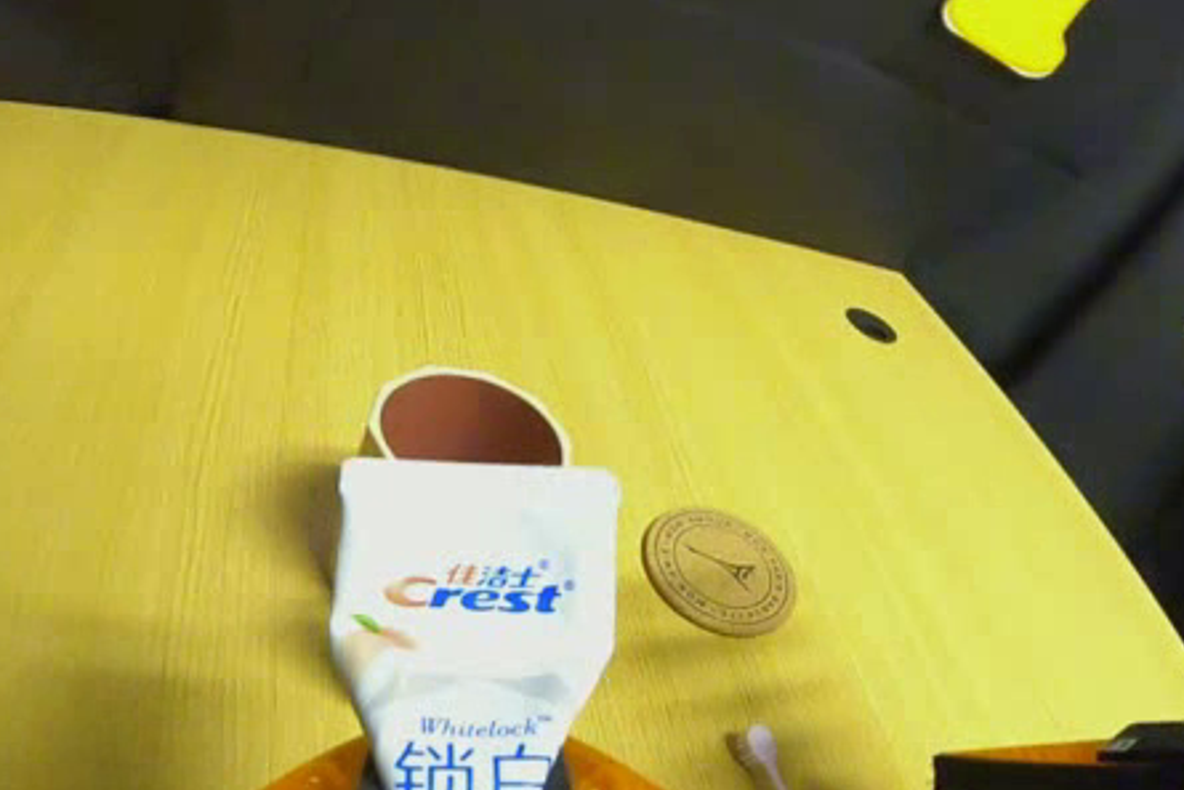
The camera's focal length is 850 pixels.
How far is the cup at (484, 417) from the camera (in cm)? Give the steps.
True size ≈ 7.1 cm
Endpoints: (373, 417), (552, 417)
Apparent size = 552 - 373 = 179 px
Depth = focal length · true size / apparent size = 850 · 7.1 / 179 = 33.7 cm
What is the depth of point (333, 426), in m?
0.434
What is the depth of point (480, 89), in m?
0.629
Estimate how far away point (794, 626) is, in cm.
41.1
